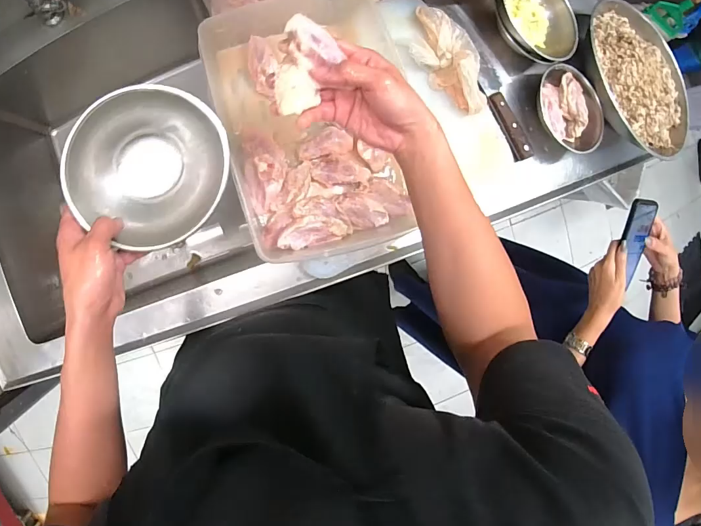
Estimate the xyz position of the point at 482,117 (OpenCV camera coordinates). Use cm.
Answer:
(22.8, -23.4, 61.2)

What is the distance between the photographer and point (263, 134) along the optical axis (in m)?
0.52

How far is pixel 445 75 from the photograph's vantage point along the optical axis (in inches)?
22.65

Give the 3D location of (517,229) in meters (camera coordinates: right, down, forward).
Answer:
(0.698, -0.138, 1.562)

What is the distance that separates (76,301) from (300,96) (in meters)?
0.29

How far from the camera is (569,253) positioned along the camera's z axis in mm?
1593

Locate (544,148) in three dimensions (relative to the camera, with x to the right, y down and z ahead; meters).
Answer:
(0.363, -0.201, 0.652)

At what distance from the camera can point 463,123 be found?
2.014 feet

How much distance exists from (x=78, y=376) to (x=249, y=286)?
0.31 metres

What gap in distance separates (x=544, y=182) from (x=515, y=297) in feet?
1.26

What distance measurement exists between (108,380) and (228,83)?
42.7cm

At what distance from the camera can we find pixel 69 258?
0.31 metres

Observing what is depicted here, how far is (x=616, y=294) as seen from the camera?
52.1cm

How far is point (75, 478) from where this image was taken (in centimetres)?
29.4

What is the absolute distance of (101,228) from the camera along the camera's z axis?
1.073ft

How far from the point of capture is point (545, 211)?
1.62 metres
